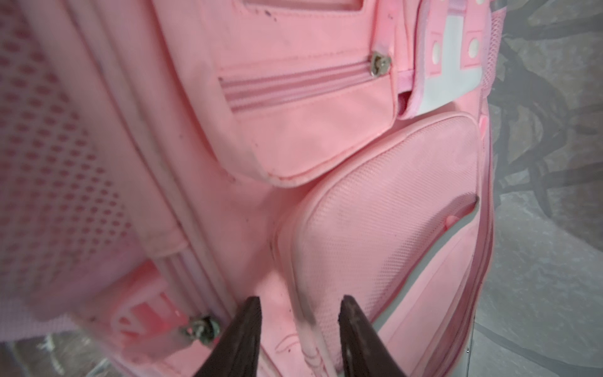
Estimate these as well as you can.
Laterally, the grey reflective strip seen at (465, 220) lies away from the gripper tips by 0.15 m right.
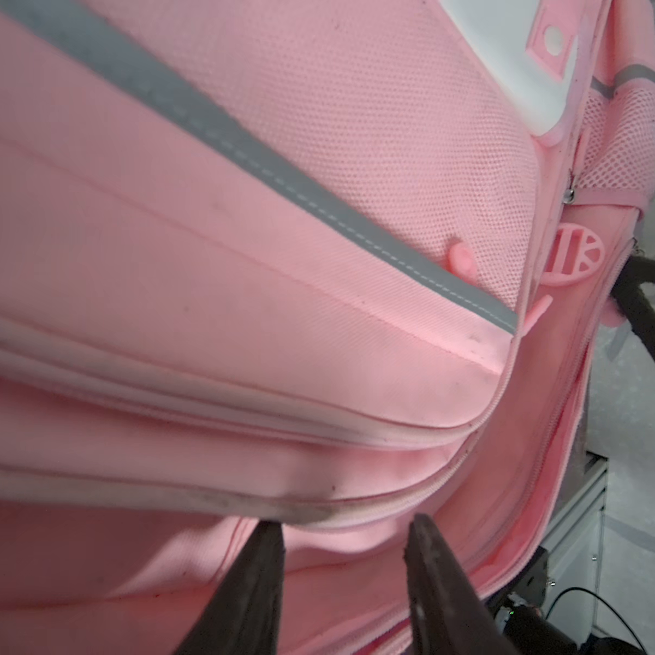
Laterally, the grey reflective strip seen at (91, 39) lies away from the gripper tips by 0.04 m left.
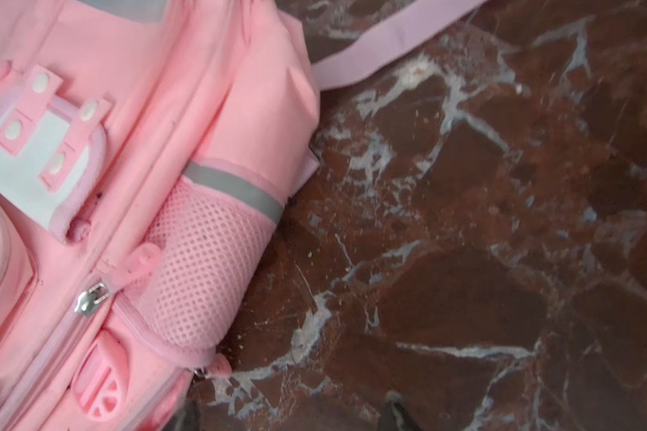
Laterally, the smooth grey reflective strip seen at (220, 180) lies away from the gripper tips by 0.03 m left.
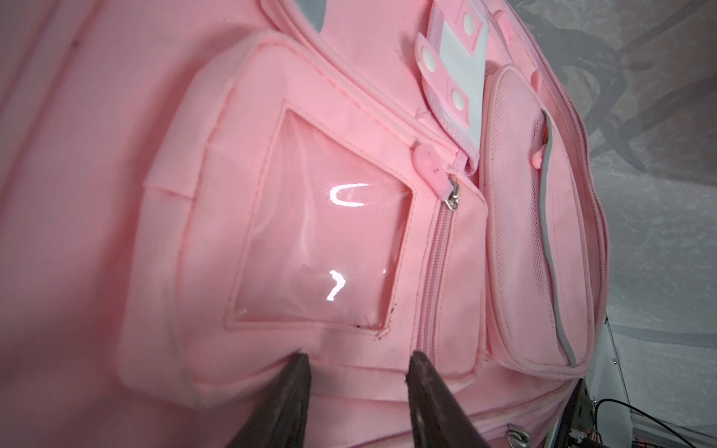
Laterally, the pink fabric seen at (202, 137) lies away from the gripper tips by 0.04 m left.
